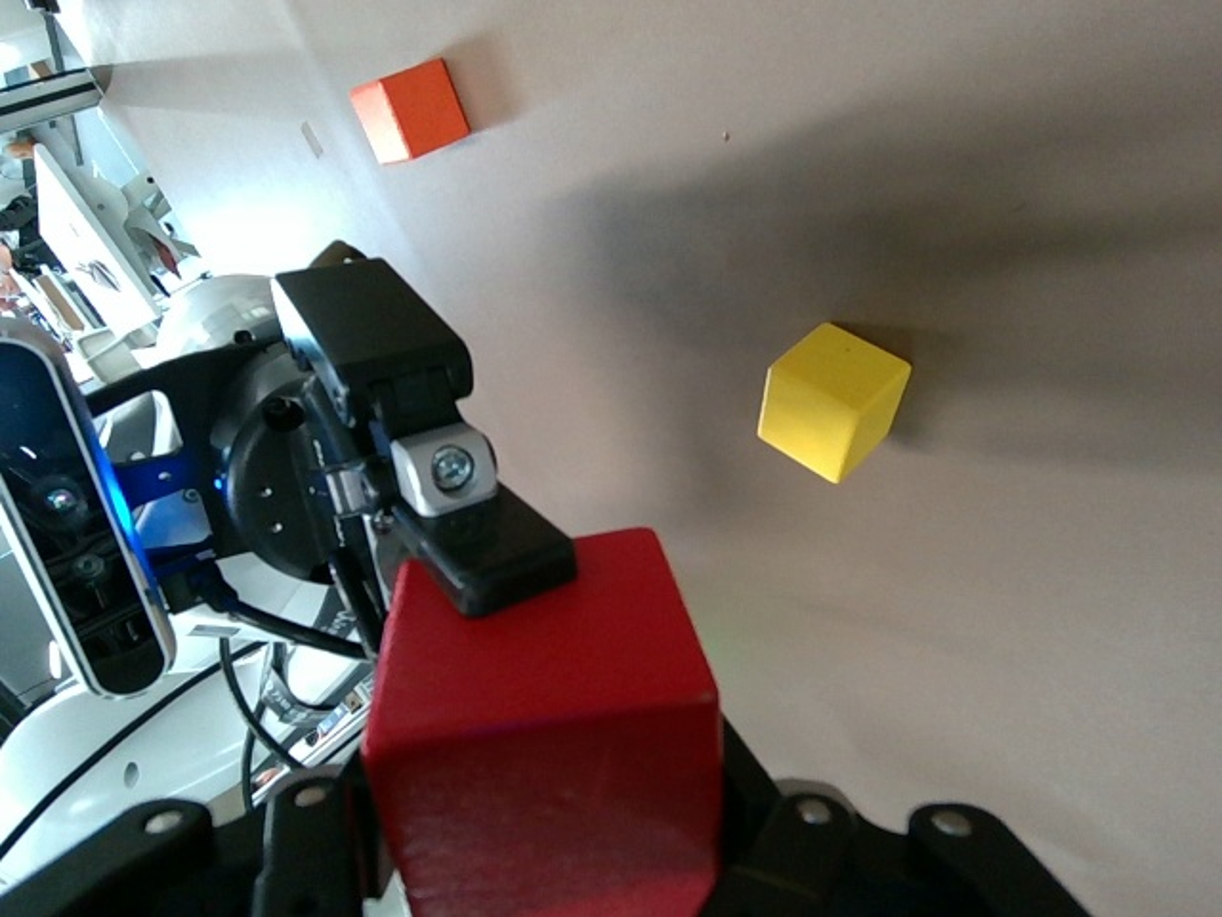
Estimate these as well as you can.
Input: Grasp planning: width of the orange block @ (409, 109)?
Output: approx. 67 millimetres
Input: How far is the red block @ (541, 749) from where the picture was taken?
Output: approx. 109 millimetres
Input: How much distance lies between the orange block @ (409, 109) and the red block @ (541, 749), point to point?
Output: approx. 467 millimetres
